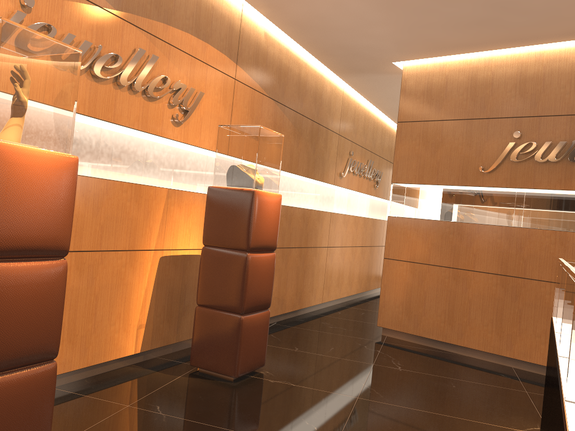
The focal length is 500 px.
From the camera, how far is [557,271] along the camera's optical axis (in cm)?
303

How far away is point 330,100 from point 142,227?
153 inches

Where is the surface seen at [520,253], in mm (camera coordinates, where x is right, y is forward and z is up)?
(2394, 5123, -390)

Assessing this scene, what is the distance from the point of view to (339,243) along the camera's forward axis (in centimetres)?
773

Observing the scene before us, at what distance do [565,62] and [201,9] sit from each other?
3.59m

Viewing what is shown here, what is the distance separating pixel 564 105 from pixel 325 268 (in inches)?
147

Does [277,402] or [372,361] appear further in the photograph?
[372,361]

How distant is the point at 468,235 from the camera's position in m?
5.46

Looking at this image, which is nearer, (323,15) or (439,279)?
(323,15)

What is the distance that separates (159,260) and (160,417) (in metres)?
1.40

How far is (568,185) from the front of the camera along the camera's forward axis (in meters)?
4.90

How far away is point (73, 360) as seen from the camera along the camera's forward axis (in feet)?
11.3

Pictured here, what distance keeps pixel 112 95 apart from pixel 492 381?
405cm

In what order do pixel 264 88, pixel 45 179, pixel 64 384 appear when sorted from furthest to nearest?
pixel 264 88, pixel 64 384, pixel 45 179

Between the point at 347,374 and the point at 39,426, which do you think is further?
the point at 347,374

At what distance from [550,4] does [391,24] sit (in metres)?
1.39

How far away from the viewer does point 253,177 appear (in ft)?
12.7

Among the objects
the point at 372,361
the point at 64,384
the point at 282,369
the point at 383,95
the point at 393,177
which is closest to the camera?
the point at 64,384

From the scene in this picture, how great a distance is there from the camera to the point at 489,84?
5.42 metres

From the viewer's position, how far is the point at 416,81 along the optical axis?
19.5ft

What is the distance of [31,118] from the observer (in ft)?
7.12

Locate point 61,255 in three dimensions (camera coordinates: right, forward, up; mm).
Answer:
(-1062, 2340, -186)

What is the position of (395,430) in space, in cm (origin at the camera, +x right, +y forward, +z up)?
(70, 324, -140)
